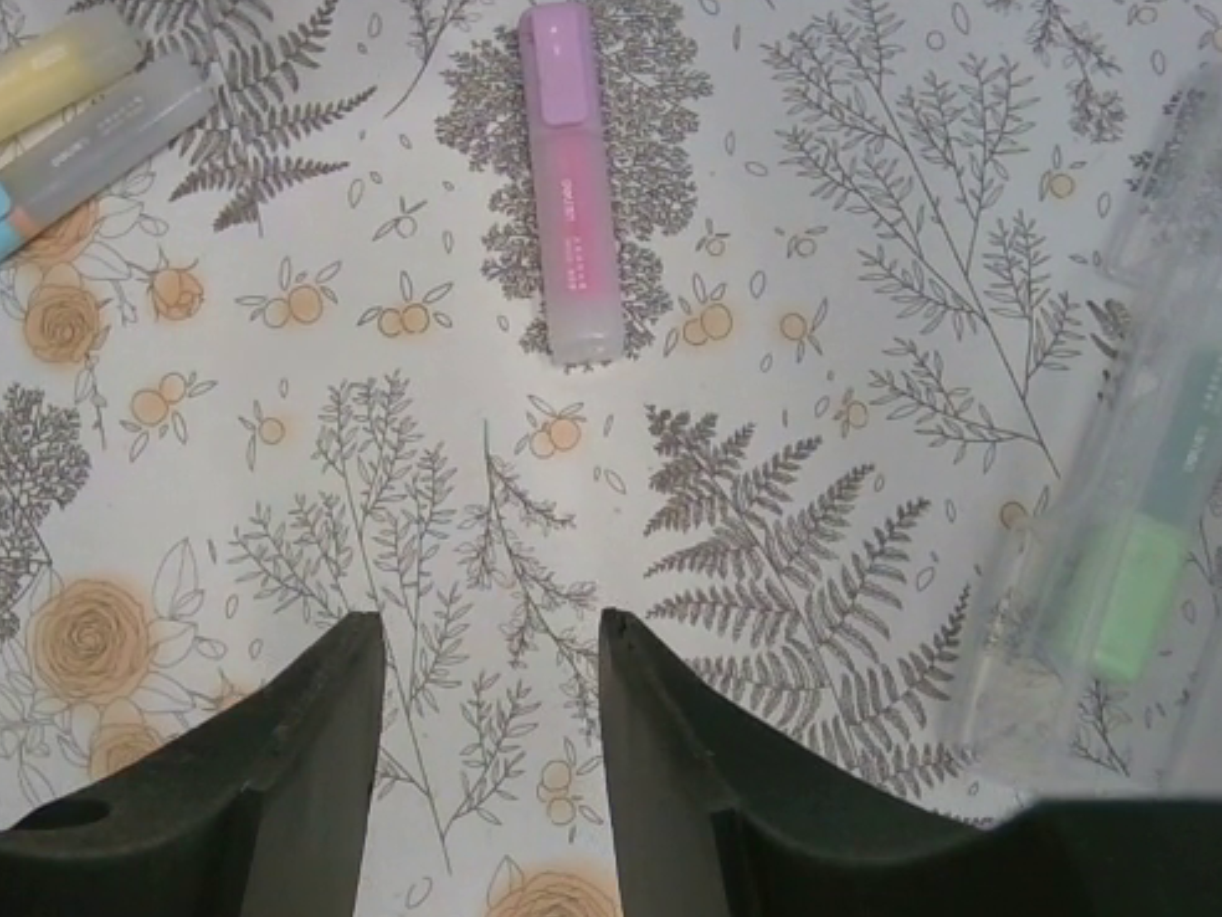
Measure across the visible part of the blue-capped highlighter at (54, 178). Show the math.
True span ≈ 2.2 cm
Endpoints: (33, 148), (74, 207)
Apparent span = √((74 − 33)² + (207 − 148)²) = 72 px
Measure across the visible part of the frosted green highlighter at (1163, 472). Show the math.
True span ≈ 12.2 cm
Endpoints: (1094, 676), (1220, 306)
Apparent span = √((1220 − 1094)² + (676 − 306)²) = 391 px
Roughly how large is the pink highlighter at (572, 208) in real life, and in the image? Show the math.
True span ≈ 11.5 cm
Endpoints: (551, 3), (589, 361)
Apparent span = √((589 − 551)² + (361 − 3)²) = 360 px
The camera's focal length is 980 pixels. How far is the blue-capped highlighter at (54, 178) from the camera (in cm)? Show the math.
Depth = focal length × true span / apparent span = 980 × 2.2 / 72 = 29.9 cm
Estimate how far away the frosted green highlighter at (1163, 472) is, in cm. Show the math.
Depth = focal length × true span / apparent span = 980 × 12.2 / 391 = 30.6 cm
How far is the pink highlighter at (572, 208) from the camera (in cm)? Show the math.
Depth = focal length × true span / apparent span = 980 × 11.5 / 360 = 31.3 cm
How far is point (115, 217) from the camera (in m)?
0.327
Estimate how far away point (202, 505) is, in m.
0.313
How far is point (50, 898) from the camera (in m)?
0.045
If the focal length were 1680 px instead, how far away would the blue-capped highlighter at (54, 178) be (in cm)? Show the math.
Depth = focal length × true span / apparent span = 1680 × 2.2 / 72 = 51.3 cm
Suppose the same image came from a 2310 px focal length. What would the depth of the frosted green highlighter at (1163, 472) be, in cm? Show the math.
Depth = focal length × true span / apparent span = 2310 × 12.2 / 391 = 72.1 cm
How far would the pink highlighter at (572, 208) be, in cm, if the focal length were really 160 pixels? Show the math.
Depth = focal length × true span / apparent span = 160 × 11.5 / 360 = 5.1 cm
